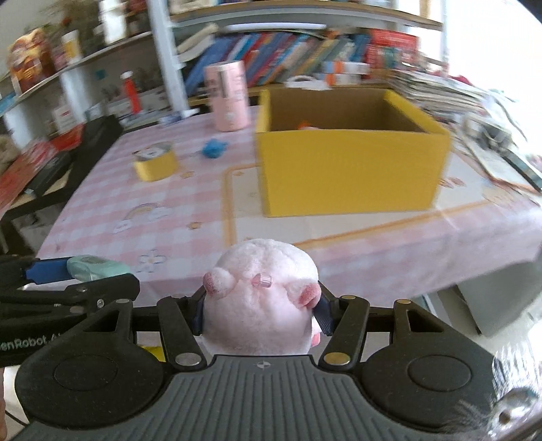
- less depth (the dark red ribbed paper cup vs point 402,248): not in this picture
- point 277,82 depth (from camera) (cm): 74.0
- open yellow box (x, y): 349,173
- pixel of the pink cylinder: 228,100
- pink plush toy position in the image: 263,299
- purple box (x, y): not in the image
